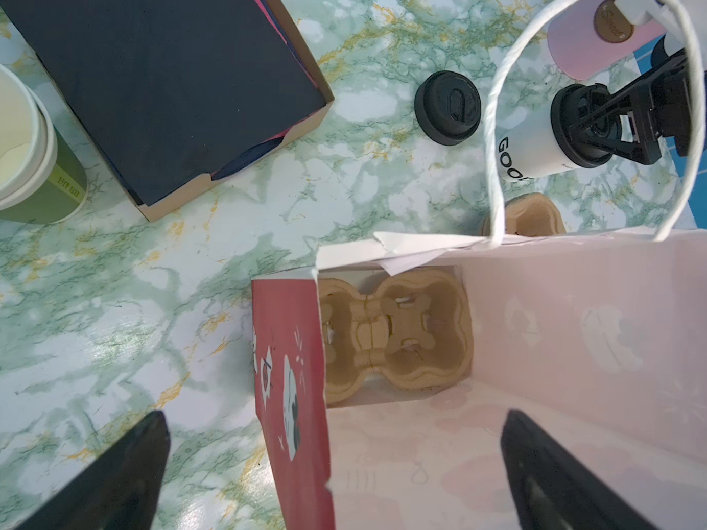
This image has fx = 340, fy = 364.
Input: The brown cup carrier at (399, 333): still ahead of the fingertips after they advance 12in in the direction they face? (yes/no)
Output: no
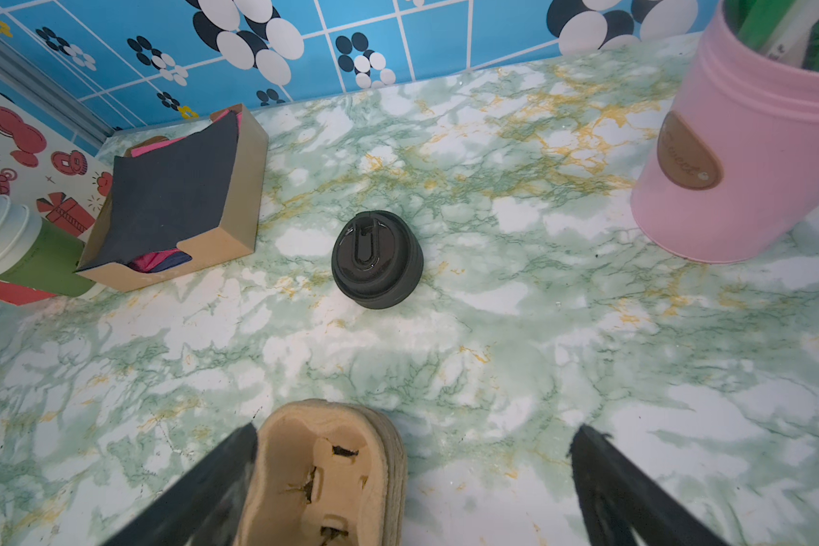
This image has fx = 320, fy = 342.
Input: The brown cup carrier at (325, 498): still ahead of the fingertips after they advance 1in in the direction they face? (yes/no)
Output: yes
